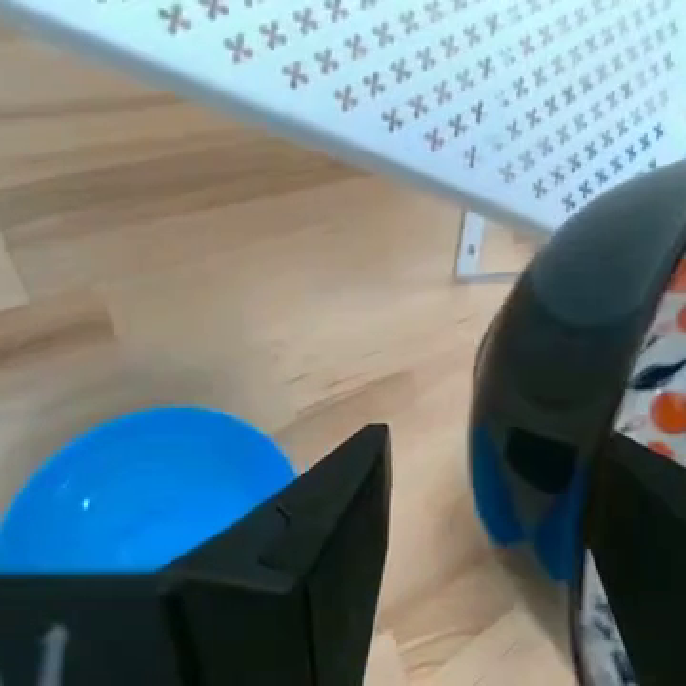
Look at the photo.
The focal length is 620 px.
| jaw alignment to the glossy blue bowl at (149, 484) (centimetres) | left by 14, then down by 10 |
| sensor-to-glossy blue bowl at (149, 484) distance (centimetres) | 27 |
